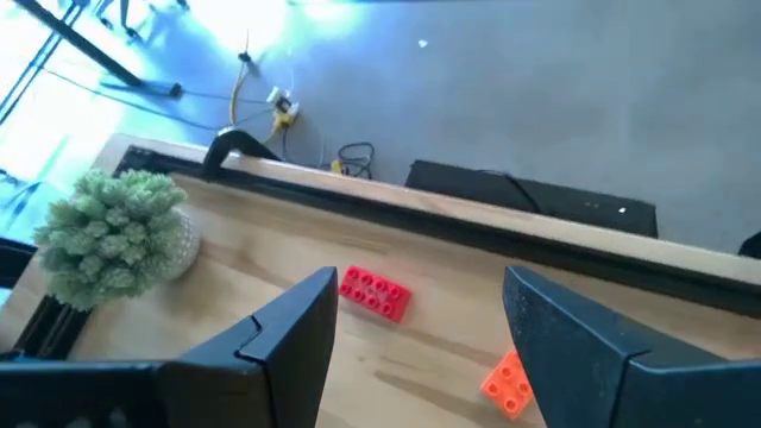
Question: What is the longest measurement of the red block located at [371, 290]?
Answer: Looks like 66 millimeters.

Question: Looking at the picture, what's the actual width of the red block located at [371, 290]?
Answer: 31 millimeters

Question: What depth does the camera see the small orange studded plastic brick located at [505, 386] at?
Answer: Depth: 296 millimeters.

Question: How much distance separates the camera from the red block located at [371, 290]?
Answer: 367 millimeters or so.

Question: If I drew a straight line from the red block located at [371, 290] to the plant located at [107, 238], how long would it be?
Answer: Around 259 millimeters, point to point.

